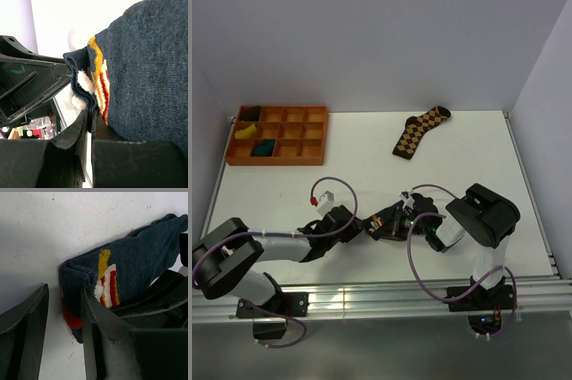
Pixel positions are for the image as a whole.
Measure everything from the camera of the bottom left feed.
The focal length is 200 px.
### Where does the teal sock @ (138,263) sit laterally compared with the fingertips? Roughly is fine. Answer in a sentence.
Laterally, the teal sock @ (138,263) lies away from the gripper tips by 8 cm right.

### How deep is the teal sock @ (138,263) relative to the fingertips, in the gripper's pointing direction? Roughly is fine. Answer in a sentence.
Along the gripper's pointing direction, the teal sock @ (138,263) lies ahead of the fingertips by 6 cm.

